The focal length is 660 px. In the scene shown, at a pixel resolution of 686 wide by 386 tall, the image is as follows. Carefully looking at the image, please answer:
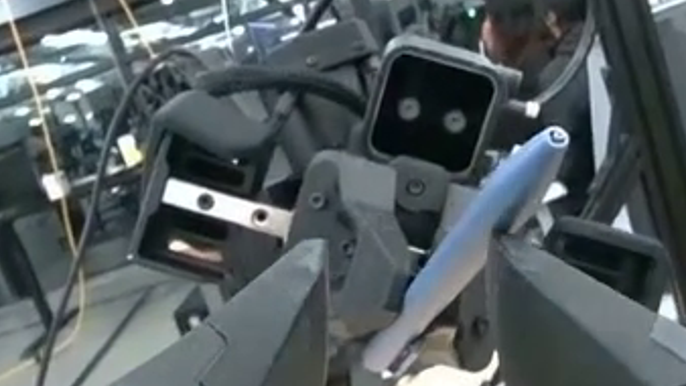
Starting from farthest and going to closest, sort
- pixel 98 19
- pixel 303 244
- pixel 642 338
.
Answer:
1. pixel 98 19
2. pixel 303 244
3. pixel 642 338

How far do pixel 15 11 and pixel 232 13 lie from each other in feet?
4.754

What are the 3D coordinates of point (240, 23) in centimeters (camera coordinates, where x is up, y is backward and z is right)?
(108.0, -412.4, -65.3)

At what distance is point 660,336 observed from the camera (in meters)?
0.071

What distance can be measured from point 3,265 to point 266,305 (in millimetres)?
4986

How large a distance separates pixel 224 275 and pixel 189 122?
2.31 inches

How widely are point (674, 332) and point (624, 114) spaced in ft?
1.675

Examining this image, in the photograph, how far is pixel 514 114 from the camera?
0.866 ft

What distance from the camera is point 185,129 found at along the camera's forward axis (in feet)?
0.760

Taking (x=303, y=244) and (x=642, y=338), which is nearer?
(x=642, y=338)

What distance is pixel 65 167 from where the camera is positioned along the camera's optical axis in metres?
4.330

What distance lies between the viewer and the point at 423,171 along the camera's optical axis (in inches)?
9.49

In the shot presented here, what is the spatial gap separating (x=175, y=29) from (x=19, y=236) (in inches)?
69.24

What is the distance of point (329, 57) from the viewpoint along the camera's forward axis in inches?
12.05

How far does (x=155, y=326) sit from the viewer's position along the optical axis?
3.831 metres

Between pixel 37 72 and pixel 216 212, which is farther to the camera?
pixel 37 72

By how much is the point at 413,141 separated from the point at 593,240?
0.075 m

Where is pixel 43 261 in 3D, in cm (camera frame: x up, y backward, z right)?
(-45.4, -445.5, -201.9)

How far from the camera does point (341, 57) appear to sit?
30.6 centimetres

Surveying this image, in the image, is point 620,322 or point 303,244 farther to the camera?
point 303,244

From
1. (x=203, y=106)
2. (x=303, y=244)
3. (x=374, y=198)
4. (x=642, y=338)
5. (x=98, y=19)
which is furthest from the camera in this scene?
(x=98, y=19)

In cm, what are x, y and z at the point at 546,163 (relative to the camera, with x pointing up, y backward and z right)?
(0.5, -10.6, 3.3)

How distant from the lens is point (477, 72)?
248 millimetres
